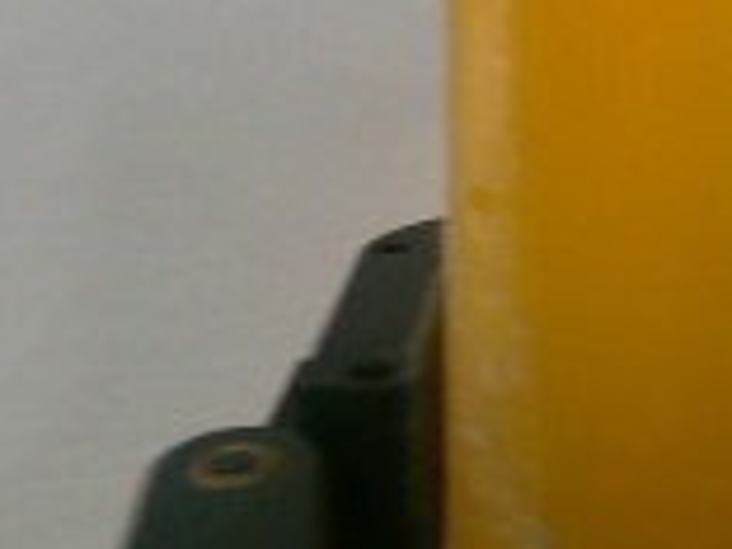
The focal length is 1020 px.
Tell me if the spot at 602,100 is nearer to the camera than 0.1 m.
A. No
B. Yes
B. Yes
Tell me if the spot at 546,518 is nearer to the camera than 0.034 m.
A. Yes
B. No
B. No
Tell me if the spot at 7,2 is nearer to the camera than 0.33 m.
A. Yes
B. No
A. Yes
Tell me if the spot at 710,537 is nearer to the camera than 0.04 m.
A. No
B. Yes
A. No
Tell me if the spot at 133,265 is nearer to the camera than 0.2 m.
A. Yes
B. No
A. Yes
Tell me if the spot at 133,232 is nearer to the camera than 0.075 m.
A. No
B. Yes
A. No
